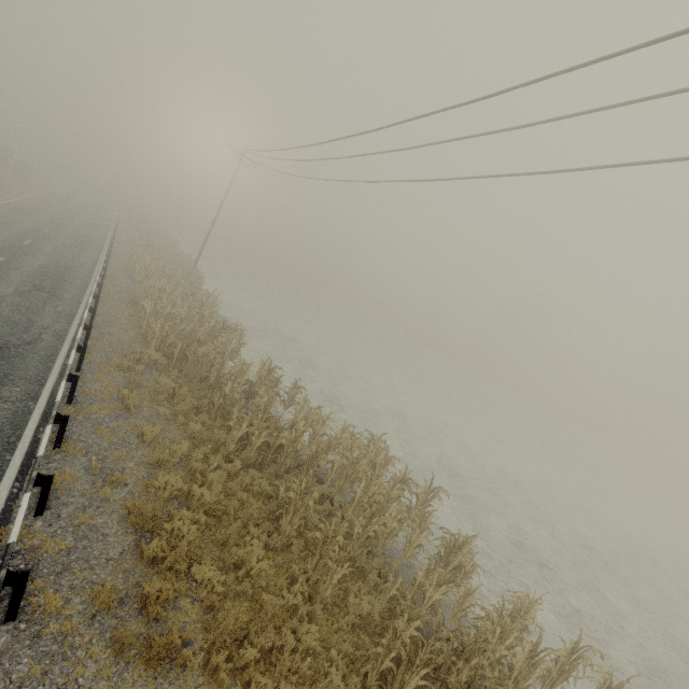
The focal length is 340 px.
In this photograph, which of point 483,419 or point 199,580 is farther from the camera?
point 483,419

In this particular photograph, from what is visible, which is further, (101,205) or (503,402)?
(101,205)

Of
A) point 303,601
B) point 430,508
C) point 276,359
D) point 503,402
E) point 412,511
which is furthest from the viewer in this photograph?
point 503,402

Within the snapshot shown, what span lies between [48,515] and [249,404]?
837 cm

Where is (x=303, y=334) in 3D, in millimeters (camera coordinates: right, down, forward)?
(-3921, -968, 32594)

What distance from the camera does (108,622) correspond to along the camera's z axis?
5.54 meters

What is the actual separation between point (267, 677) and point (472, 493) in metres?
13.0

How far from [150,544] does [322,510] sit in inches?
186

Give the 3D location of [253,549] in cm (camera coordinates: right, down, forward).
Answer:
(-200, 450, 756)

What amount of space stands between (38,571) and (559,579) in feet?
50.8

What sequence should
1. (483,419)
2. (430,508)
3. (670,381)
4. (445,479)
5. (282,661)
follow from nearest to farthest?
(282,661), (430,508), (445,479), (483,419), (670,381)

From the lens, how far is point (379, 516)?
9.40 m

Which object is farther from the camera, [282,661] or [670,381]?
[670,381]

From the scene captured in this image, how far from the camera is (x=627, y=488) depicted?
31.3m

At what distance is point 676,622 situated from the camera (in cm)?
1327

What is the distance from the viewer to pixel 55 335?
41.2 ft

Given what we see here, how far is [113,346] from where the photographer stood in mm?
13742

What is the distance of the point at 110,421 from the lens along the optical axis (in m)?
9.88

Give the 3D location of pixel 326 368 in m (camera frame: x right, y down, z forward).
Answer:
(-1.30, 1.77, 25.19)

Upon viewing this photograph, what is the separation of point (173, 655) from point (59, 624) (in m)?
1.78
